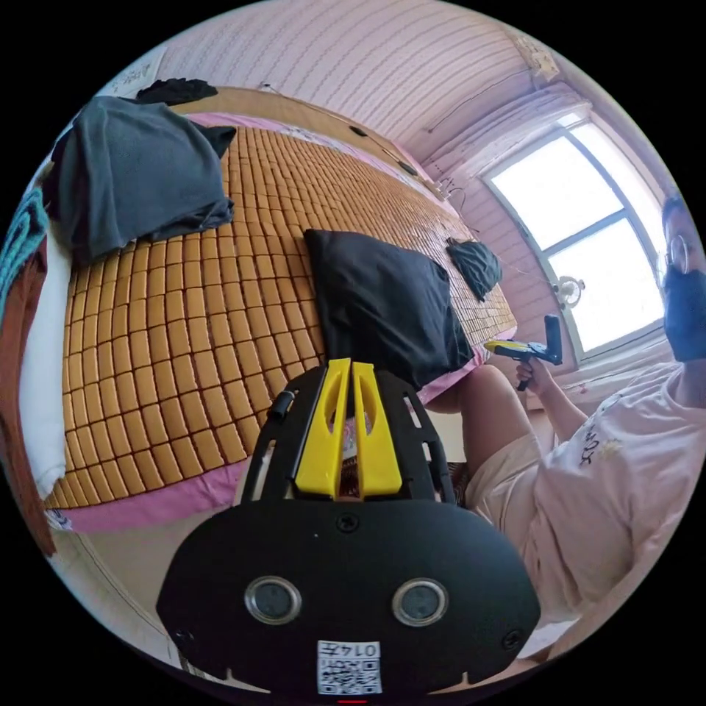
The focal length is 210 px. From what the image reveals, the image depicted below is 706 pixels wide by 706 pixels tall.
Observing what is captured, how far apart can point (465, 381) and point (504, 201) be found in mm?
1790

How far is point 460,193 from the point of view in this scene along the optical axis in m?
1.364

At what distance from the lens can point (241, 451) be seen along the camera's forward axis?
0.162 meters

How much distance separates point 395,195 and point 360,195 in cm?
22.0

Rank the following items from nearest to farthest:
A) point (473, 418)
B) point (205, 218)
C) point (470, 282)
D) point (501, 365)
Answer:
1. point (205, 218)
2. point (473, 418)
3. point (470, 282)
4. point (501, 365)

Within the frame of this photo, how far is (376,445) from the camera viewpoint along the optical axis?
0.073 meters

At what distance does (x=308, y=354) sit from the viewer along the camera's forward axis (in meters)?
0.229

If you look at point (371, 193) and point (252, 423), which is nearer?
point (252, 423)

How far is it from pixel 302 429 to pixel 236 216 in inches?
12.08

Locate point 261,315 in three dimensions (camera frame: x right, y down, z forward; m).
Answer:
(-0.105, -0.047, 0.209)

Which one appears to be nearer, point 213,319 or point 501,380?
point 213,319

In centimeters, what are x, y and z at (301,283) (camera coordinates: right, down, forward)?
(-7.1, -9.7, 25.1)

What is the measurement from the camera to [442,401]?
1.875 feet

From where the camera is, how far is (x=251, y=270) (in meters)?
0.214

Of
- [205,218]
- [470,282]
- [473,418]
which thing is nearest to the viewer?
[205,218]

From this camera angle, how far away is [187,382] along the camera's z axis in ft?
0.490

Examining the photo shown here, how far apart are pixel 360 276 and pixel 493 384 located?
432 millimetres

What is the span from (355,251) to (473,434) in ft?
1.488

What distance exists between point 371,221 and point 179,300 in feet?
1.356

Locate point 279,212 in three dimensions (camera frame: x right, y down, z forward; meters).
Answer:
(-0.123, -0.231, 0.267)

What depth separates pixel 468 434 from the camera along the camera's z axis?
43.7 cm

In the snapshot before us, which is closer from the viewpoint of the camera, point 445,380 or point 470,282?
point 445,380

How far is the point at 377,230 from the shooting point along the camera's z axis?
0.410 meters
